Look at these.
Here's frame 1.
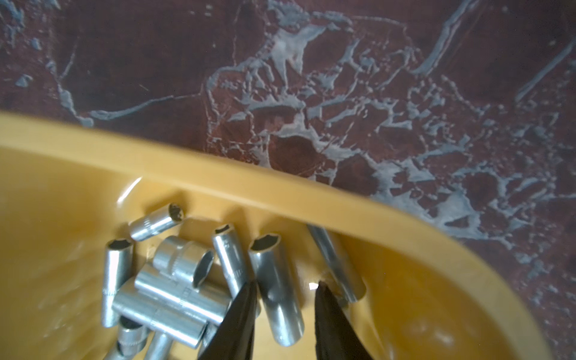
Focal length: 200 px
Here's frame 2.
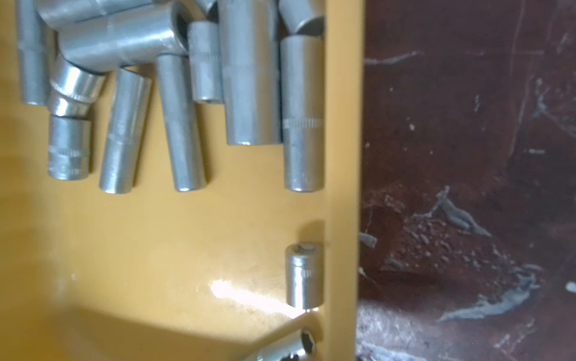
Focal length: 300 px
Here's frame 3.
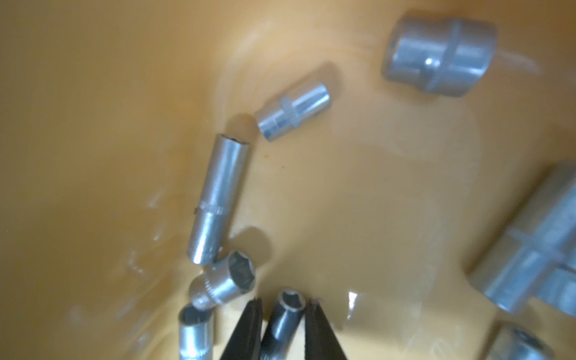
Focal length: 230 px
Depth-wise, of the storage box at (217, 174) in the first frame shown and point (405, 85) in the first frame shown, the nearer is the storage box at (217, 174) in the first frame shown.
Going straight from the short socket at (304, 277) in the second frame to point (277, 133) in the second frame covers 1.9 in.
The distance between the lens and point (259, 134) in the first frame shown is 3.9 in.
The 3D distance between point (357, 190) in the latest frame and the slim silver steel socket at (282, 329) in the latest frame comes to 2.3 in.
